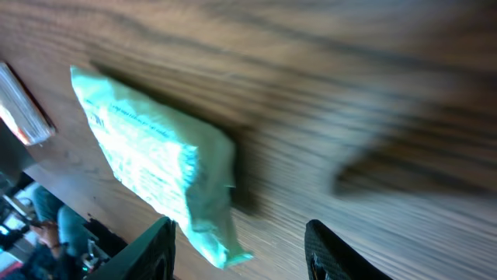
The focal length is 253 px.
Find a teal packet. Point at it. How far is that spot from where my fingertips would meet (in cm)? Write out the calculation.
Where the fingertips would meet: at (245, 231), depth ≈ 9.5 cm
Teal packet: at (156, 166), depth ≈ 11.3 cm
Forward = object depth − fingertip depth = 11.3 − 9.5 = 1.8 cm
Right of the fingertips ≈ -4.0 cm
Down from the fingertips ≈ -2.2 cm
Total distance = √(forward² + right² + down²) = √(1.8² + (-4.0)² + (-2.2)²) = 4.9 cm
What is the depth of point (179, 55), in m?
0.103
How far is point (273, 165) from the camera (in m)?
0.111
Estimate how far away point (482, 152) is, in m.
0.064
